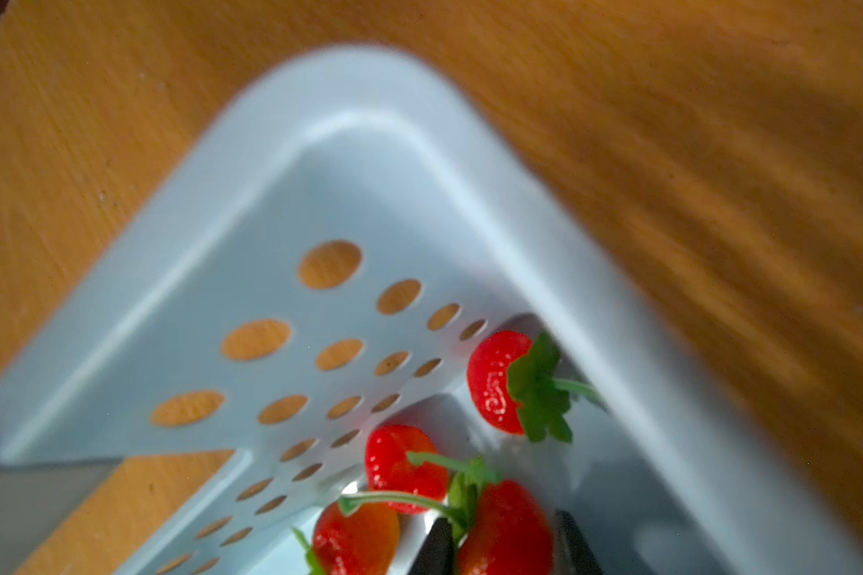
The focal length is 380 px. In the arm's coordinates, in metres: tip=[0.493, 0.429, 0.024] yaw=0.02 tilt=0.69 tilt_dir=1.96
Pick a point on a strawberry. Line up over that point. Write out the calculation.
Strawberry: at (395, 474)
Going straight down, the gripper lands at: (490, 537)
Error right in the picture: about -0.025 m
Error up in the picture: about 0.014 m
Picture right, in the arm's axes = (cos(yaw), sin(yaw)) = (cos(0.02), sin(0.02)) = (1.000, 0.020)
Picture up, in the arm's axes = (-sin(yaw), cos(yaw)) = (-0.020, 1.000)
Move = error right * picture right + error up * picture up = -0.025 * (1.000, 0.020) + 0.014 * (-0.020, 1.000) = (-0.025, 0.013) m
New position = tip + move = (0.493, 0.429) + (-0.025, 0.013) = (0.468, 0.442) m
Distance to move = sqrt((-0.025)^2 + 0.013^2) = 0.028 m
Already lined up (within 0.02 m)? 0.028 >= 0.02, so no
